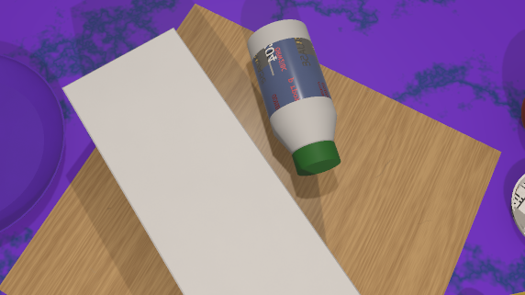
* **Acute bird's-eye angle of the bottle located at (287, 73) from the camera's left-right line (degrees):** 75
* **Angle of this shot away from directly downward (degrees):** 20
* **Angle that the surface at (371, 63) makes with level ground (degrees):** 0
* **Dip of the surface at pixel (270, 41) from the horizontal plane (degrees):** 27
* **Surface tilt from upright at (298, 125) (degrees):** 55
